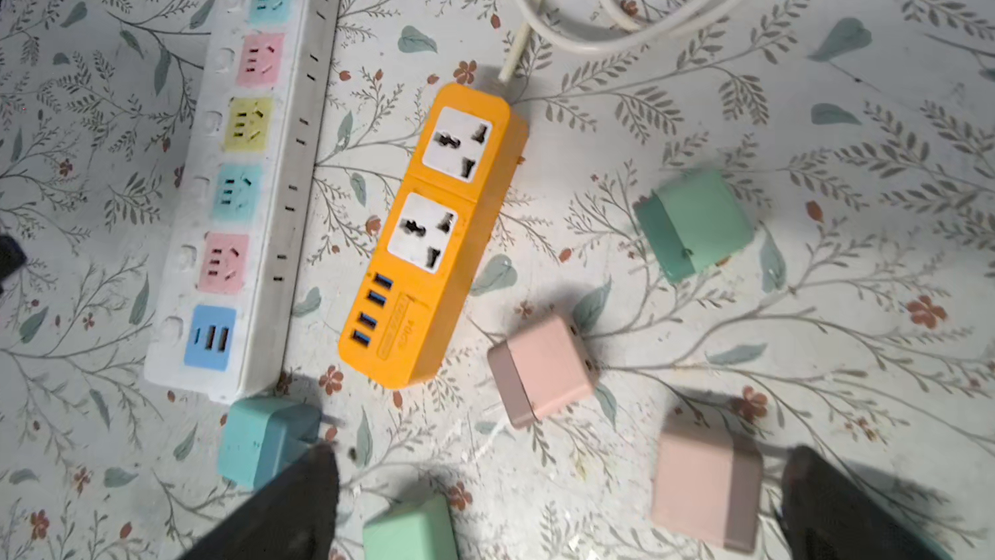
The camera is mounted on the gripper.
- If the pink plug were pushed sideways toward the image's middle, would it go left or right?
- left
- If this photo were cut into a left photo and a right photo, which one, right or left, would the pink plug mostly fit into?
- right
